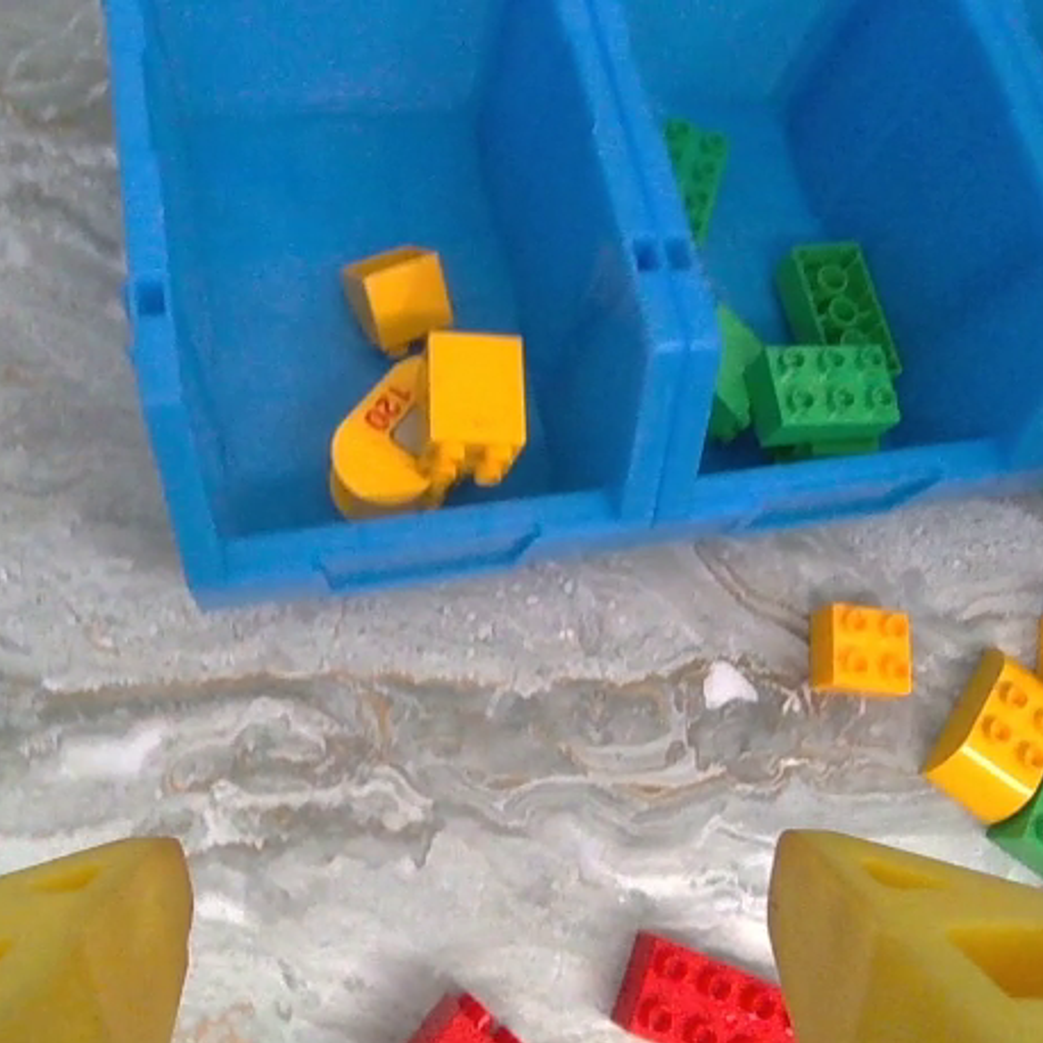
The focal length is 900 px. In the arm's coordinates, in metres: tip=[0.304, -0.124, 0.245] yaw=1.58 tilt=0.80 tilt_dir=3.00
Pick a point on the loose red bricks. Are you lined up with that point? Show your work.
Loose red bricks: at (709, 1016)
Spot straight below the gripper: (376, 871)
Offset right in the image ≈ 0.111 m
Offset up in the image ≈ -0.046 m
Image right, in the arm's axes = (cos(yaw), sin(yaw)) = (cos(1.58), sin(1.58)) = (-0.009, 1.000)
Image up, in the arm's axes = (-sin(yaw), cos(yaw)) = (-1.000, -0.009)
Move = offset right × image right + offset up × image up = 0.111 × (-0.009, 1.000) + (-0.046) × (-1.000, -0.009) = (0.045, 0.111) m
New position = tip + move = (0.304, -0.124) + (0.045, 0.111) = (0.349, -0.013) m
Length of the move = √(0.045² + 0.111²) = 0.120 m
Lined up (within 0.02 m)? 0.120 ≥ 0.02, so no
